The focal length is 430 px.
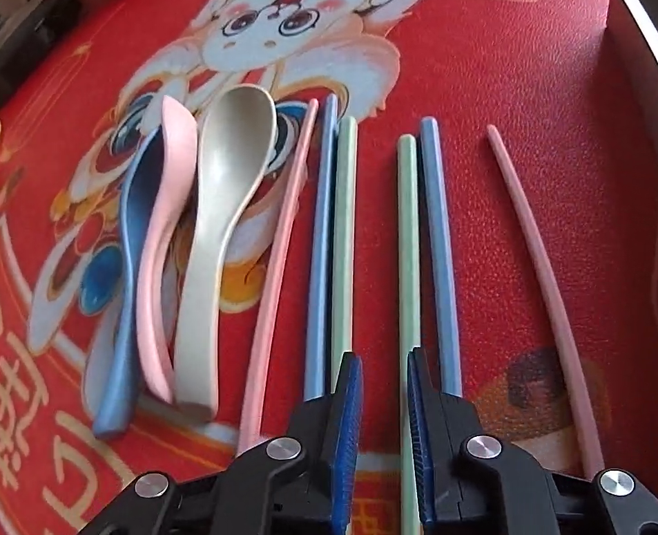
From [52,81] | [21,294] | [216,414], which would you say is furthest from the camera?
[52,81]

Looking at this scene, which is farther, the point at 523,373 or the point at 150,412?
the point at 150,412

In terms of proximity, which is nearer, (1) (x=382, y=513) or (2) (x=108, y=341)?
(1) (x=382, y=513)

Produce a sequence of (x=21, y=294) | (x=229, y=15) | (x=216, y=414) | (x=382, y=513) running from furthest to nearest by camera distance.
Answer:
(x=229, y=15)
(x=21, y=294)
(x=216, y=414)
(x=382, y=513)

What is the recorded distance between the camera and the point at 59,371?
19.0 cm

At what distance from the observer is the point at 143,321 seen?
0.156m

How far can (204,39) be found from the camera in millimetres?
269

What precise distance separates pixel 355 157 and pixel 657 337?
0.136 m

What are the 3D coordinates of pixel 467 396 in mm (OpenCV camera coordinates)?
(43, 41, 126)

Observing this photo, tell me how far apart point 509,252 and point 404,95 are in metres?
0.091

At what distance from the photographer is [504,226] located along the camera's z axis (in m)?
0.144

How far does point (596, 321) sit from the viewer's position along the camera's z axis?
0.393 ft

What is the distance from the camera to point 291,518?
0.217ft

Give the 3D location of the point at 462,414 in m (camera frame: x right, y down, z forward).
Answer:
(0.029, 0.033, 0.087)

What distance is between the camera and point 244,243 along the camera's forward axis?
178mm

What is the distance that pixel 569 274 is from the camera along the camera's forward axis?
5.08 inches

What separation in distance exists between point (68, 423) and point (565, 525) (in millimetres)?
213

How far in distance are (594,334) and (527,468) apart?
0.075m

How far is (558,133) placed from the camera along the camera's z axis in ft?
0.496

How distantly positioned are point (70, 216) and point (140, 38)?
186 mm

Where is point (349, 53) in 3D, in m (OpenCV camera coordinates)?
(0.009, -0.114, 0.208)

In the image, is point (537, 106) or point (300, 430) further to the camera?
point (537, 106)

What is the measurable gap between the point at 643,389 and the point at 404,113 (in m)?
0.147
